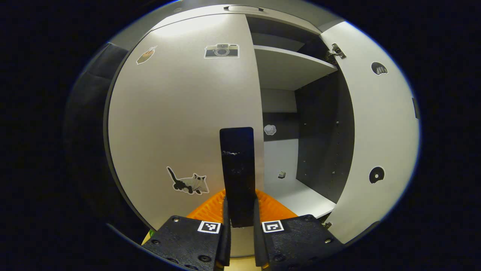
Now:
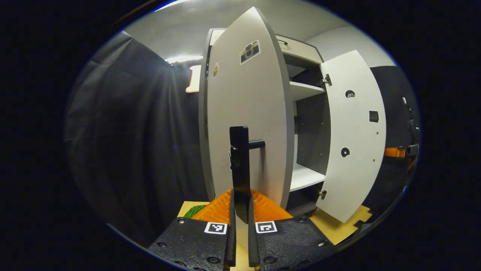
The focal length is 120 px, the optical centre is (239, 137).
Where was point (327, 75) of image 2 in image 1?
[334, 45]
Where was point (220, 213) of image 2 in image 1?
on the gripper
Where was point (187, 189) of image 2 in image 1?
hidden
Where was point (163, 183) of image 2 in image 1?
hidden
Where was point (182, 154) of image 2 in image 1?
hidden
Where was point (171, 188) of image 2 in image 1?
hidden
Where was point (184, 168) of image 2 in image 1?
hidden
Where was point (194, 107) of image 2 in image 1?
hidden
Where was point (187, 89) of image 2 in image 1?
hidden
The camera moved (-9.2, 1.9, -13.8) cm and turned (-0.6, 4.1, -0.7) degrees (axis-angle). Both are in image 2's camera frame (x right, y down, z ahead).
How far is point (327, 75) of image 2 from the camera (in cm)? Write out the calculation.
Match in image 1: (334, 45)
Lens distortion: too large to triangulate
Depth by eye ≈ 24.8 cm
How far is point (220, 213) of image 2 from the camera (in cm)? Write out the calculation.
Match in image 1: it moves with the camera, so can't triangulate
Depth by eye ≈ 8.0 cm
